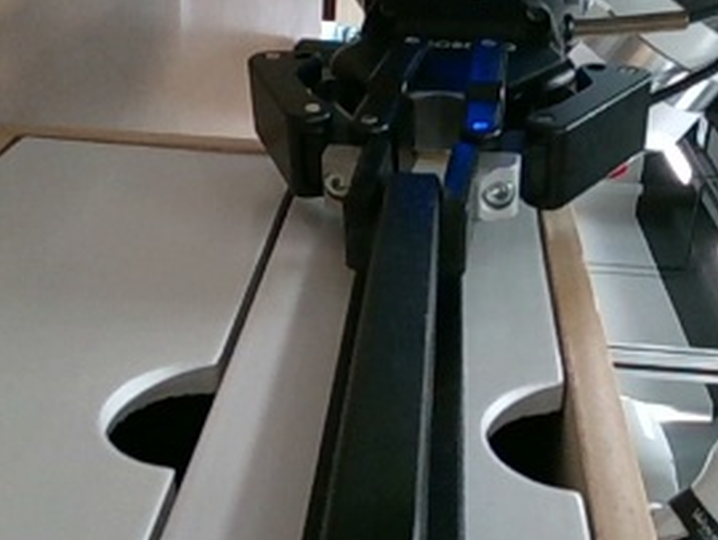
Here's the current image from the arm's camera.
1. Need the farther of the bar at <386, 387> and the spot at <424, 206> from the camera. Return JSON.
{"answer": "spot at <424, 206>"}
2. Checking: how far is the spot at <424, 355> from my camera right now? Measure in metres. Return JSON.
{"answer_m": 0.188}
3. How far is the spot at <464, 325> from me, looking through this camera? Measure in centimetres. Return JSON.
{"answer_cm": 26.6}
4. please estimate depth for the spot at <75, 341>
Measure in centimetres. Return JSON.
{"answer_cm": 26.5}
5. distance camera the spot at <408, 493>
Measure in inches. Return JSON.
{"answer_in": 6.2}
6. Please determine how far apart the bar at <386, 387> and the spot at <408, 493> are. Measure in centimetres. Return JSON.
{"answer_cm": 2.7}
